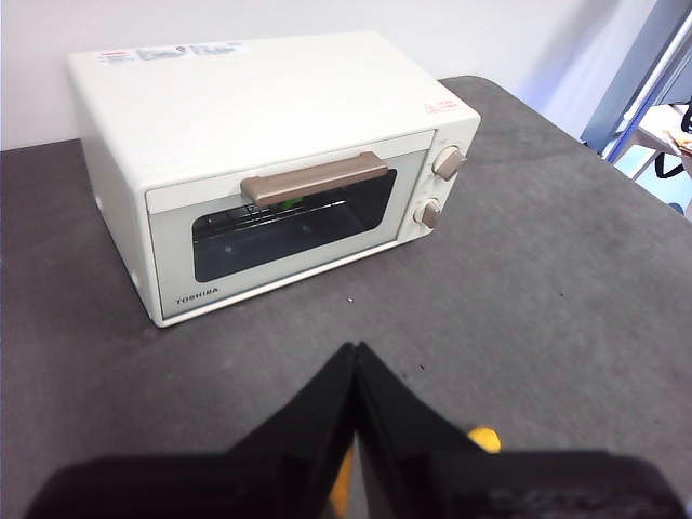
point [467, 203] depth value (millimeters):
762
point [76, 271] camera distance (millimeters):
538
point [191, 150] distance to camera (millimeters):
388
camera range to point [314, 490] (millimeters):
75
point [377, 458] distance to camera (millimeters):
91
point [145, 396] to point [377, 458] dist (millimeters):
426
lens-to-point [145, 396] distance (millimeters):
457
